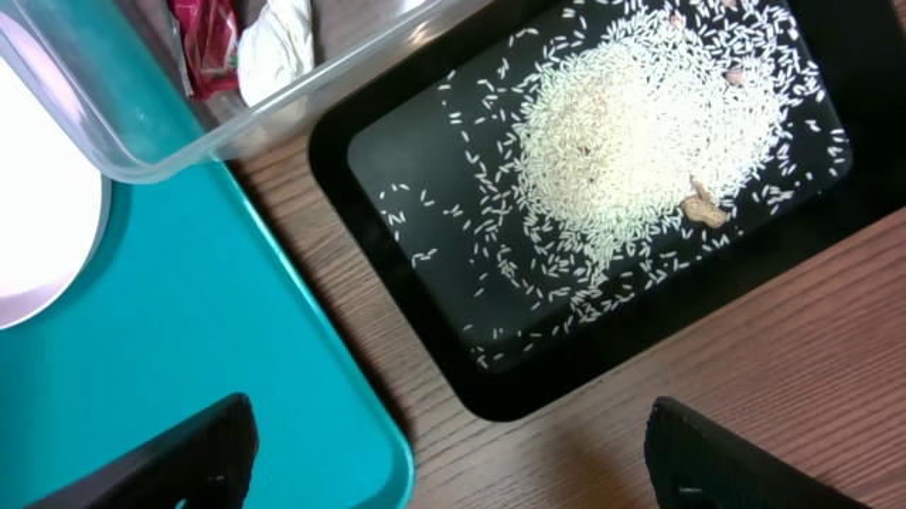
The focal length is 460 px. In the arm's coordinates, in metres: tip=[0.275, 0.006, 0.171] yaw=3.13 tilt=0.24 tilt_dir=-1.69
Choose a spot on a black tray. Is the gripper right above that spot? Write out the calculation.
Black tray: pixel (859, 57)
Going straight down, the gripper lands at: (442, 255)
Gap right in the picture ≈ 0.210 m
Gap up in the picture ≈ 0.106 m
Picture right, in the arm's axes = (cos(yaw), sin(yaw)) = (cos(3.13), sin(3.13)) = (-1.000, 0.012)
Picture up, in the arm's axes = (-sin(yaw), cos(yaw)) = (-0.012, -1.000)
Move = gap right * picture right + gap up * picture up = 0.210 * (-1.000, 0.012) + 0.106 * (-0.012, -1.000) = (-0.211, -0.103) m
Goal = tip + move = (0.275, 0.006) + (-0.211, -0.103) = (0.064, -0.097) m
Distance to move = sqrt((-0.211)^2 + (-0.103)^2) = 0.235 m
Lined up (within 0.02 m)? 0.235 >= 0.02, so no
